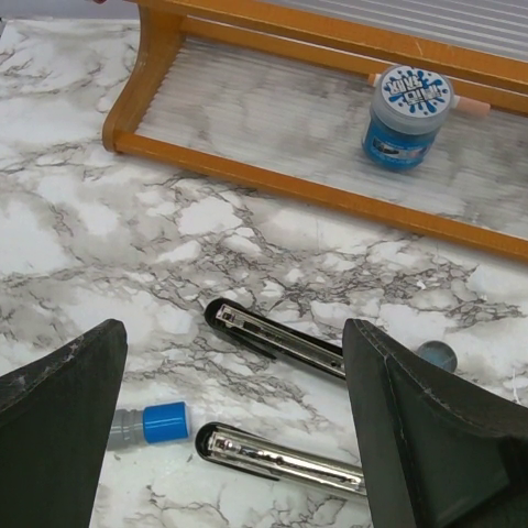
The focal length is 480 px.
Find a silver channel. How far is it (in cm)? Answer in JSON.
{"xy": [295, 347], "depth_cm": 36.8}
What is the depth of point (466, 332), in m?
0.401
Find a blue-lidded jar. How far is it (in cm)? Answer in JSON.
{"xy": [411, 98], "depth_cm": 40.0}
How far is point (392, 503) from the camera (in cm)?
10.1
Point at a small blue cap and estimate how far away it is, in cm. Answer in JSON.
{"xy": [166, 422], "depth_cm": 34.6}
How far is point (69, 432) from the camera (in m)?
0.100
